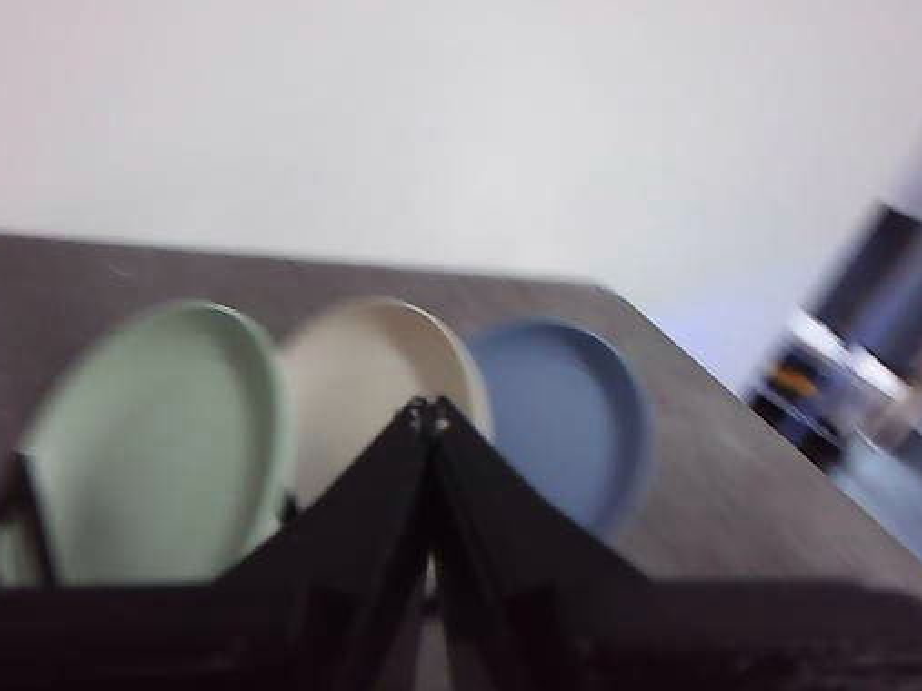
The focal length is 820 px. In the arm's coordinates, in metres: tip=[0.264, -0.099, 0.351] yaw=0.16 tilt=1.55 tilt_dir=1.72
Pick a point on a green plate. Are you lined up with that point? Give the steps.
Green plate: at (157, 442)
Going straight down, the gripper lands: below the image
Error right in the image: about -0.067 m
Error up in the image: about 0.279 m
Image right, in the arm's axes = (cos(yaw), sin(yaw)) = (cos(0.16), sin(0.16)) = (0.987, 0.159)
Image up, in the arm's axes = (-sin(yaw), cos(yaw)) = (-0.159, 0.987)
Move = error right * image right + error up * image up = -0.067 * (0.987, 0.159) + 0.279 * (-0.159, 0.987) = (-0.110, 0.265) m
Target = tip + move = (0.264, -0.099) + (-0.110, 0.265) = (0.154, 0.166) m
Distance to move = sqrt((-0.110)^2 + 0.265^2) = 0.287 m
Lined up (within 0.02 m)? 0.287 >= 0.02, so no
